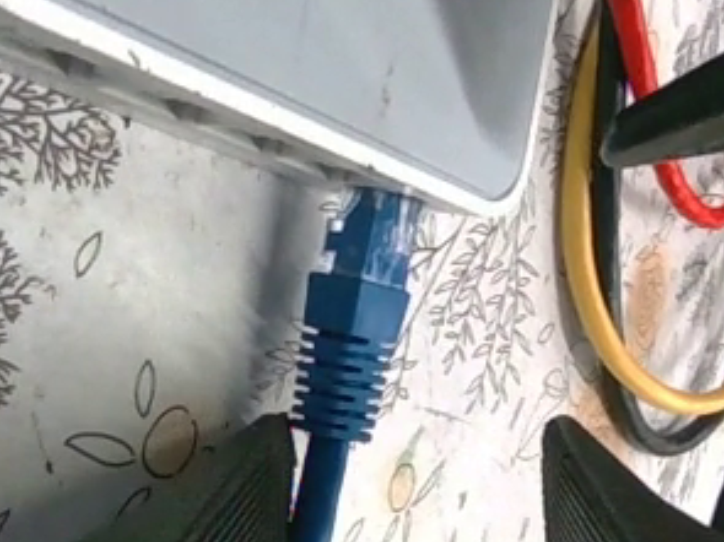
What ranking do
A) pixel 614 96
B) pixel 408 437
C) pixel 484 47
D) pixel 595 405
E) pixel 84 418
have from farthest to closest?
pixel 595 405
pixel 614 96
pixel 408 437
pixel 484 47
pixel 84 418

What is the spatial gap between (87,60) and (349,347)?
0.057 metres

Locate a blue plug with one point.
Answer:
[359, 283]

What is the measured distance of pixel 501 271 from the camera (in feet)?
0.667

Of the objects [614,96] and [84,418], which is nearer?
[84,418]

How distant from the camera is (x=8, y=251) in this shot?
11.3cm

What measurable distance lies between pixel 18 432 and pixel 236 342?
1.37 inches

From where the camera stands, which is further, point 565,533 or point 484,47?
point 484,47

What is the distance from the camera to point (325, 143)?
0.120 m

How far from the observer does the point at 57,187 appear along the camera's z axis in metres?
0.117

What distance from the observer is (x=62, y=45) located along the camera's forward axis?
0.094 metres

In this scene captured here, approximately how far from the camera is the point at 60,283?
0.390 ft

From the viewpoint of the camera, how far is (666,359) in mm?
289

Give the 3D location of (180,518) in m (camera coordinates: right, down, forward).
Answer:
(-0.017, 0.024, 0.102)

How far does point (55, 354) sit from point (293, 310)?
41mm

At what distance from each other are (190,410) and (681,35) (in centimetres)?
18.6

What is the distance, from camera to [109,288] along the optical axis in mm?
125

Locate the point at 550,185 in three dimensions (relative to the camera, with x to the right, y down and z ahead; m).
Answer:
(0.039, -0.018, 0.217)
